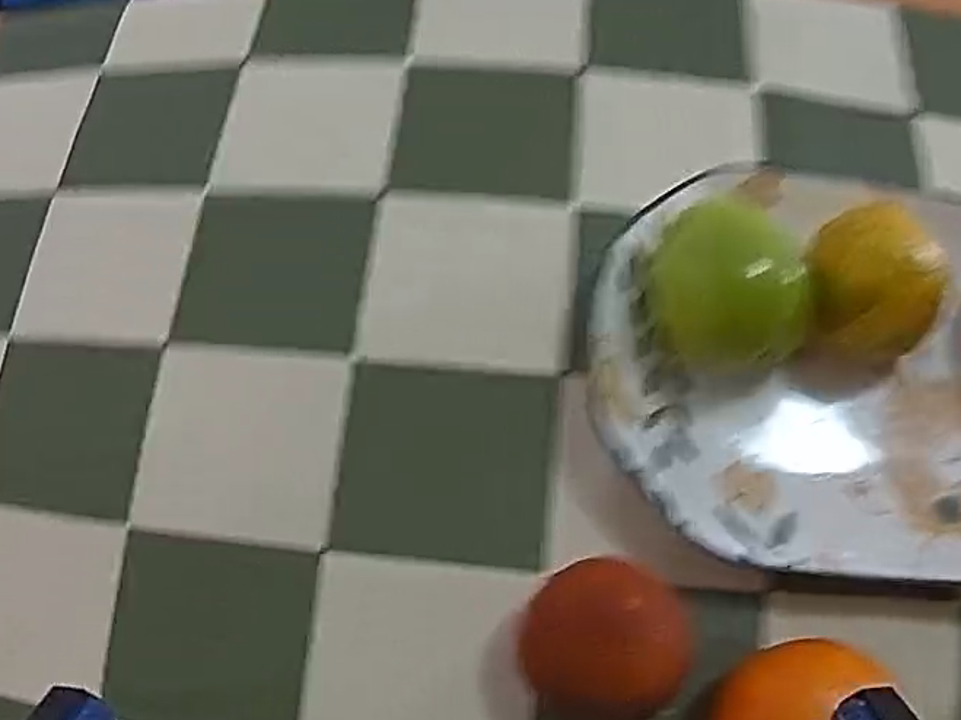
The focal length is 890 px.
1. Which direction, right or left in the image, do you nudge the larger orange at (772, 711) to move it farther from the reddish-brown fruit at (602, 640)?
right
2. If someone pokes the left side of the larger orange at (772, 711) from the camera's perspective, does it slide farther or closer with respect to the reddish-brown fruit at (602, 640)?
farther
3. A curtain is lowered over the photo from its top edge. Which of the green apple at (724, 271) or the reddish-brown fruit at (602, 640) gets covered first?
the green apple
